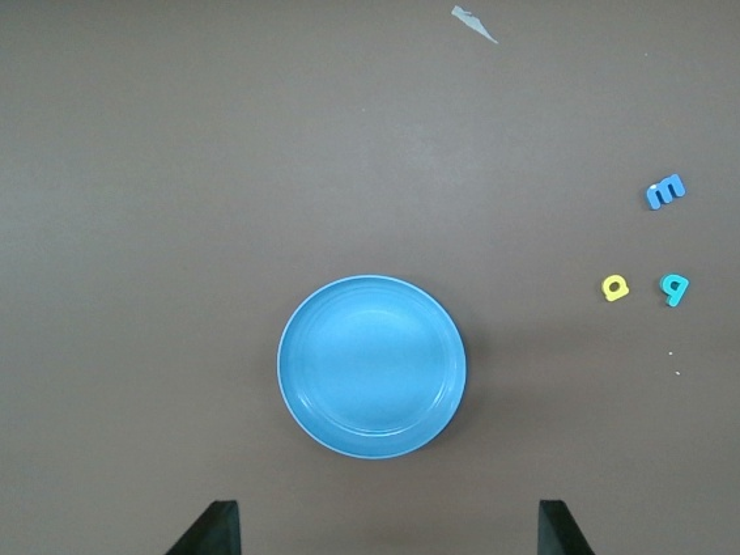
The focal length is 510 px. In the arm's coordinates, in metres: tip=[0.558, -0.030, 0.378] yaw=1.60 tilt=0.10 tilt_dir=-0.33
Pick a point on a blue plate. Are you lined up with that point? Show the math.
Blue plate: at (370, 363)
Going straight down, the gripper lands at: (425, 313)
Gap right in the image ≈ -0.060 m
Gap up in the image ≈ -0.054 m
Image right, in the arm's axes = (cos(yaw), sin(yaw)) = (cos(1.60), sin(1.60)) = (-0.029, 1.000)
Image up, in the arm's axes = (-sin(yaw), cos(yaw)) = (-1.000, -0.029)
Move = gap right * image right + gap up * image up = -0.060 * (-0.029, 1.000) + (-0.054) * (-1.000, -0.029) = (0.056, -0.058) m
Target = tip + move = (0.558, -0.030) + (0.056, -0.058) = (0.614, -0.088) m
Distance to move = sqrt(0.056^2 + (-0.058)^2) = 0.081 m
Lined up (within 0.02 m)? 0.081 >= 0.02, so no
